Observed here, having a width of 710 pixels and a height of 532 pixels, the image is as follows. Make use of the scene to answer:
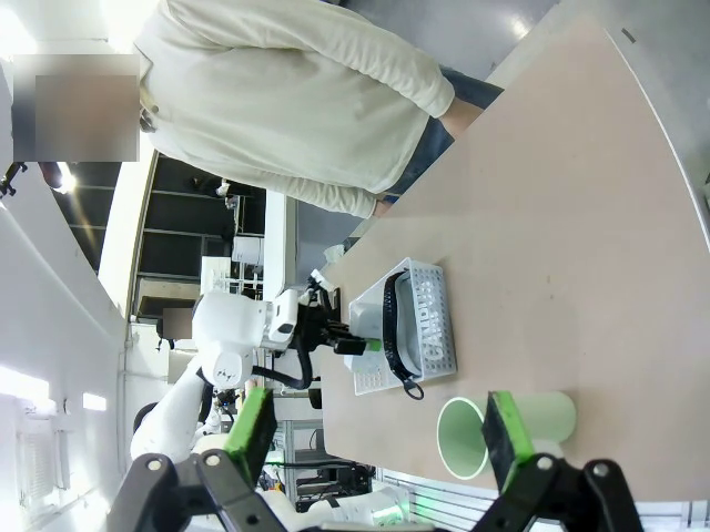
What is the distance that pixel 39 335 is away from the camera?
7.807ft

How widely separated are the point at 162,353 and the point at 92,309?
6.054ft

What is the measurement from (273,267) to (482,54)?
1.623 metres

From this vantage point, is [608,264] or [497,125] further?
[497,125]

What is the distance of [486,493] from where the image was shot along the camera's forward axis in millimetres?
710

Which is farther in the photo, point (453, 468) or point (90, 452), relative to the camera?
point (90, 452)

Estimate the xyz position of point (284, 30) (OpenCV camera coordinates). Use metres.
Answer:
(-0.118, -0.408, 0.579)

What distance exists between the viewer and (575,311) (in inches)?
17.06

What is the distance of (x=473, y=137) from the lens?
2.101ft

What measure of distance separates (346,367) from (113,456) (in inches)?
182.14

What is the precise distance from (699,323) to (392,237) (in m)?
0.680

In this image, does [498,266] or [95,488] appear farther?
[95,488]

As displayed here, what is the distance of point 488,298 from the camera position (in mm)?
585

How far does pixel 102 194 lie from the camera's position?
16.580 feet

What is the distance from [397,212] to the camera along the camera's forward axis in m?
0.879

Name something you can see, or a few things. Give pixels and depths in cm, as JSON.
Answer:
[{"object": "cup", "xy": [547, 419], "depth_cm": 38.3}]

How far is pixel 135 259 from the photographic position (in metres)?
5.470

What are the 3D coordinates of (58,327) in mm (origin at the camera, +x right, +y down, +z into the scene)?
(-2539, 451, 2762)
